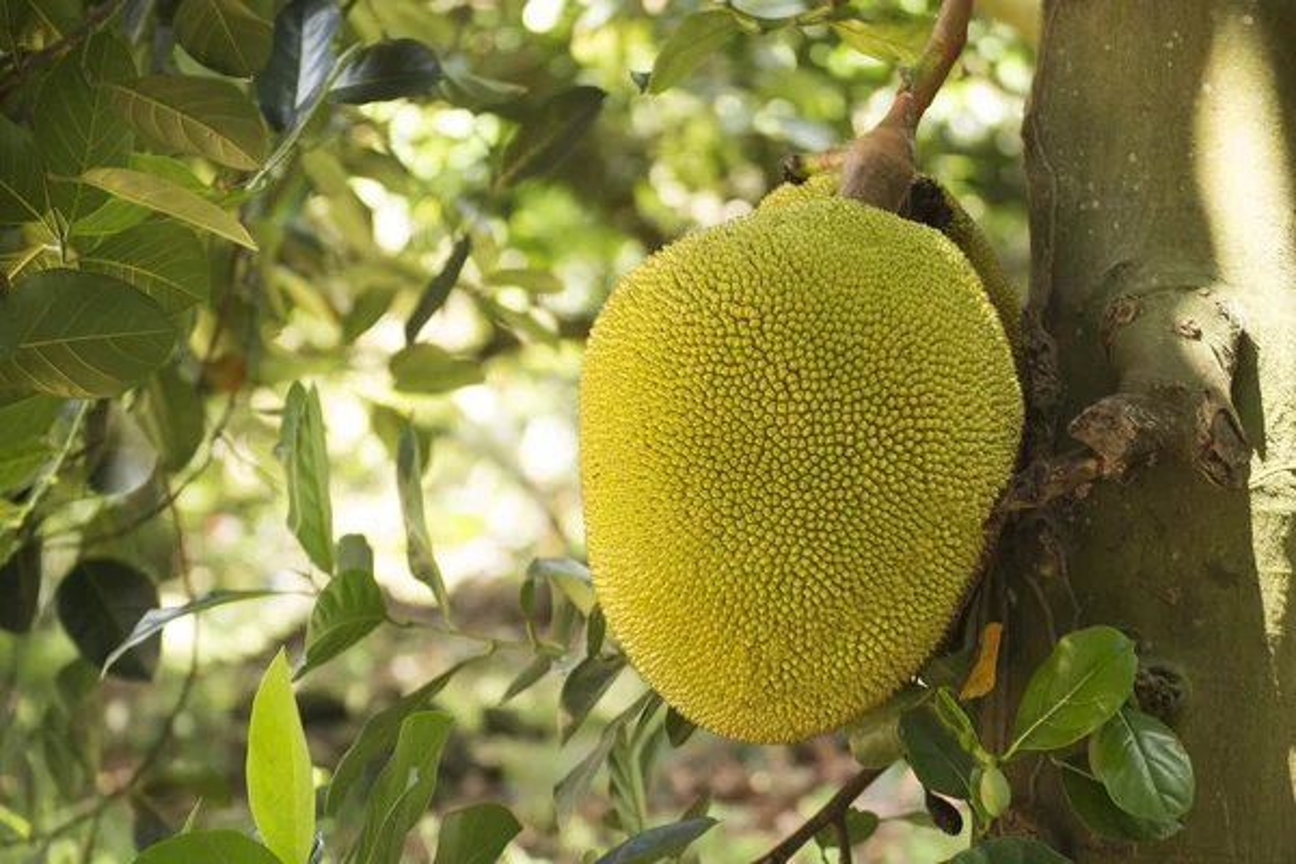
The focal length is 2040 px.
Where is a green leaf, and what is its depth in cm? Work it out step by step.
Location: (417, 521)
Edges: (400, 435), (450, 625)
Size in pixels = √((450 − 400)² + (625 − 435)²) = 196 px
Actual size ≈ 14.1 cm
Depth = focal length × actual size / size in pixels = 2040 × 14.1 / 196 = 146.8 cm
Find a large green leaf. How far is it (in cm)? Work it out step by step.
Location: (307, 474)
Edges: (297, 383), (320, 569)
Size in pixels = √((320 − 297)² + (569 − 383)²) = 187 px
Actual size ≈ 12.8 cm
Depth = focal length × actual size / size in pixels = 2040 × 12.8 / 187 = 139.6 cm
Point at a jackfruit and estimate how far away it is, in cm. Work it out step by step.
Location: (791, 461)
Edges: (735, 737), (847, 201)
Size in pixels = √((847 − 735)² + (737 − 201)²) = 548 px
Actual size ≈ 34.5 cm
Depth = focal length × actual size / size in pixels = 2040 × 34.5 / 548 = 128.4 cm
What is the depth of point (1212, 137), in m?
1.35
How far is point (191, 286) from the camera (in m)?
1.29
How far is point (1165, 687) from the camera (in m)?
1.24
